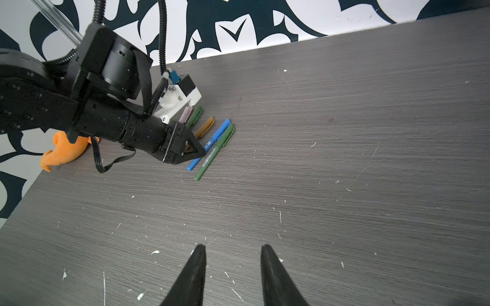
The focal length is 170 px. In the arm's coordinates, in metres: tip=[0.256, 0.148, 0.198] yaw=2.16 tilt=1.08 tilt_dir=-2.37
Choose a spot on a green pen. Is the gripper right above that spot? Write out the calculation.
Green pen: pixel (228, 132)
Spot straight below the gripper: (275, 265)
Error right in the image ≈ -0.067 m
Error up in the image ≈ 0.235 m
Image right, in the arm's axes = (cos(yaw), sin(yaw)) = (cos(2.16), sin(2.16)) = (-0.556, 0.831)
Image up, in the arm's axes = (-sin(yaw), cos(yaw)) = (-0.831, -0.556)
Move = error right × image right + error up × image up = -0.067 × (-0.556, 0.831) + 0.235 × (-0.831, -0.556) = (-0.158, -0.186) m
Target = tip + move = (0.256, 0.148) + (-0.158, -0.186) = (0.098, -0.038) m
Length of the move = √((-0.158)² + (-0.186)²) = 0.244 m
Lined up (within 0.02 m)? 0.244 ≥ 0.02, so no
